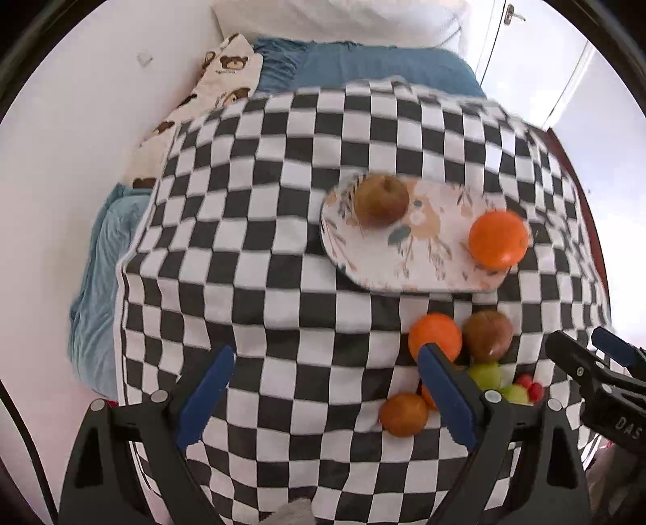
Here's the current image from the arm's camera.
the bear-print cloth at <218, 93> observed depth: 82.8 cm
the bear-print cloth at <218, 93> to the spot at <180, 389> straight line: 122.7 cm
more distant: the spot at <401, 177> or the spot at <335, 66>: the spot at <335, 66>
depth reading for the spot at <496, 168>: 30.7 cm
